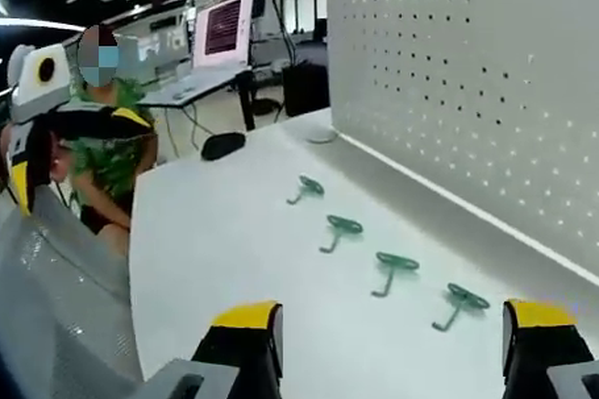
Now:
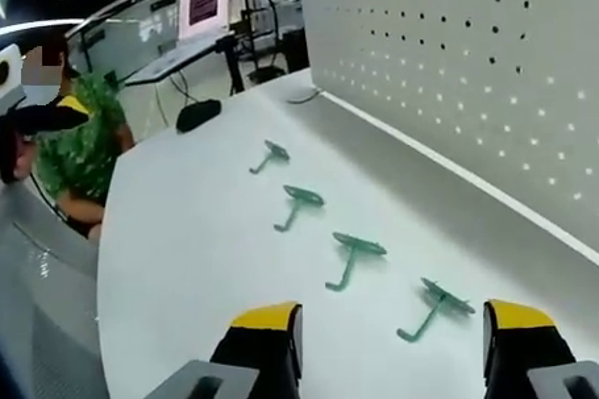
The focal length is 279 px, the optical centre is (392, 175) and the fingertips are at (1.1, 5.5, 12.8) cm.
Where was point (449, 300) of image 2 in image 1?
[469, 299]
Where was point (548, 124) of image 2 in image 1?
[543, 171]
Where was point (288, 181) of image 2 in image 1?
[328, 211]
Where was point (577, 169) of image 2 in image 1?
[571, 207]
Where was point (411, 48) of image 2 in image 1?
[429, 105]
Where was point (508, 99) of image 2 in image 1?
[510, 151]
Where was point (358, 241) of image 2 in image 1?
[399, 259]
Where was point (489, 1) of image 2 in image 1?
[496, 74]
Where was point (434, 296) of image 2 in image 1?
[458, 298]
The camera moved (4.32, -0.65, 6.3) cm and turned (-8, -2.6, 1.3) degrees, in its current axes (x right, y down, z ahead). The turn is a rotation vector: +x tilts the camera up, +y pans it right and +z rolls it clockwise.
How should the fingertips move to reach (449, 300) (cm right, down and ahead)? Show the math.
In image 1: (469, 299)
Lens distortion: too large to triangulate
Depth ≈ 17.4 cm
Right of the camera ≈ 3.9 cm
Down from the camera ≈ 8.6 cm
From the fingertips = (right, down, depth) - fingertips = (3.9, 8.6, 17.4) - (1.1, 5.5, 12.8) = (2.8, 3.1, 4.6) cm
Between the fingers? no
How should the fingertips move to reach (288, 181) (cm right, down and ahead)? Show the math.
In image 1: (328, 211)
Lens distortion: small
With the camera's turn undone = (328, 211) rotated by (8, 2.6, -1.3) degrees = (342, 173)
Disparity in x = 342 - 288 = 54 px
Pixels from centre = 342 - 392 = -50 px
Depth = (focal length · move right - pixels from centre · move ahead) / disparity = (279 · 4.32 - (-50) · 6.3) / 54 = (1205.28 - (-315)) / 54 = 1520.28 / 54 = 28.2 cm
Right of the camera ≈ -11.0 cm
Down from the camera ≈ 0.6 cm
From the fingertips = (right, down, depth) - fingertips = (-11.0, 0.6, 28.2) - (1.1, 5.5, 12.8) = (-12.1, -4.9, 15.4) cm
Between the fingers? no
